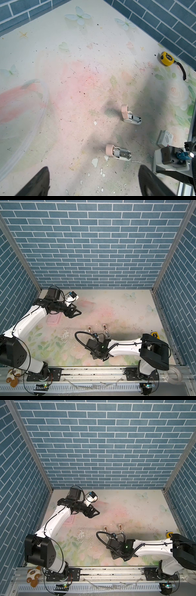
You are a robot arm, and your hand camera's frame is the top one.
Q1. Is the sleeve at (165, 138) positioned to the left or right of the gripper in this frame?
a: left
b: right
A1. b

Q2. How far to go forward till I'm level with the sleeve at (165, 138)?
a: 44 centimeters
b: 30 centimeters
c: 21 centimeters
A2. c

